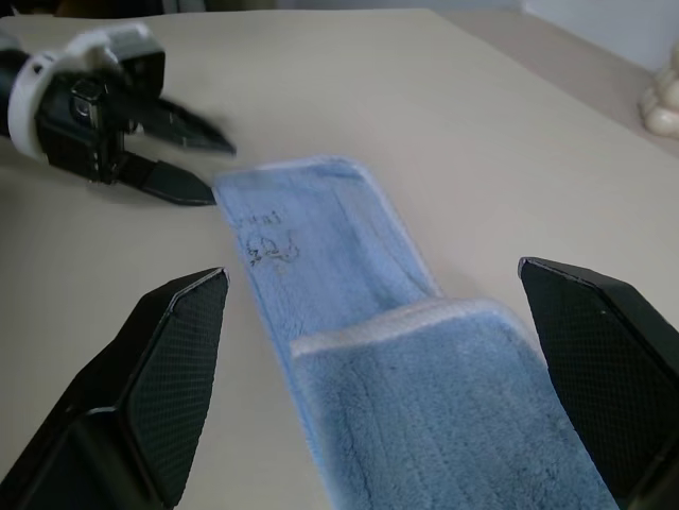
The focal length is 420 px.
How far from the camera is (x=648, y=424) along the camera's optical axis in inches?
2.42

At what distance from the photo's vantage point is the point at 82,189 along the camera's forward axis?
282 mm

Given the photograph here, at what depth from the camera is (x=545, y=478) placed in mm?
166

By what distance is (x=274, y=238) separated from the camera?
0.262m

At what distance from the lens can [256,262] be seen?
24.9 cm

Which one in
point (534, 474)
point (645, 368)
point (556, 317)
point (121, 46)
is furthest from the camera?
point (121, 46)

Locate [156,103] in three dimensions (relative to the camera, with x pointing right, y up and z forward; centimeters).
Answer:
(-10.5, 9.0, 24.6)

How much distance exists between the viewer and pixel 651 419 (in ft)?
0.200

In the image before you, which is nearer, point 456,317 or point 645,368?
point 645,368

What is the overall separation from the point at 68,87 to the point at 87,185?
0.245 feet

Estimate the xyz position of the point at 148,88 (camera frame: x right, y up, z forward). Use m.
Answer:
(-0.117, 0.105, 0.262)

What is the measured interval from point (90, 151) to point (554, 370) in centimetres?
25.6

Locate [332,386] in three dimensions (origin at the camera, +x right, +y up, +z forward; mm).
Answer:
(-1, -60, 192)

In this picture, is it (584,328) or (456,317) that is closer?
(584,328)

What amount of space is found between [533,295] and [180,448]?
0.262 ft

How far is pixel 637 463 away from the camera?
6.3 centimetres

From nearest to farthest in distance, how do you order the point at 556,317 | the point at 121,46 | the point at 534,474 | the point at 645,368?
the point at 645,368 < the point at 556,317 < the point at 534,474 < the point at 121,46

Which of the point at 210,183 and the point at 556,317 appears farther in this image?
the point at 210,183

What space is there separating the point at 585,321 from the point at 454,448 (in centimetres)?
11.8

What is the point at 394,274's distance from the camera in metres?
0.243

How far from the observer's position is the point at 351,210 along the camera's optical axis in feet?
0.933

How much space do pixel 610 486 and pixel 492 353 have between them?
5.79 inches

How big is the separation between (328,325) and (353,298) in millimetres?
23
